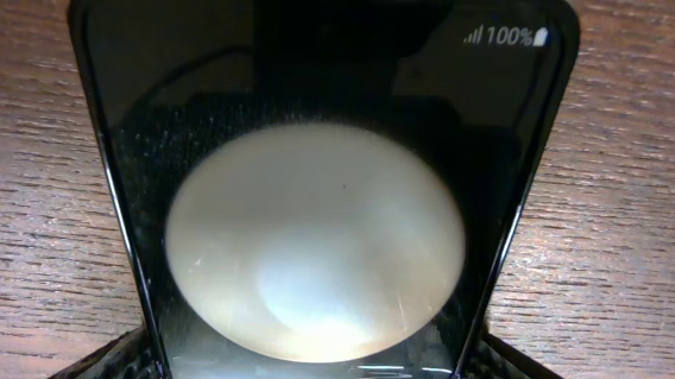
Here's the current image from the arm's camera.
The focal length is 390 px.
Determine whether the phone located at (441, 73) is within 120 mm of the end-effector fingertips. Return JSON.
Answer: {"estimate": true}
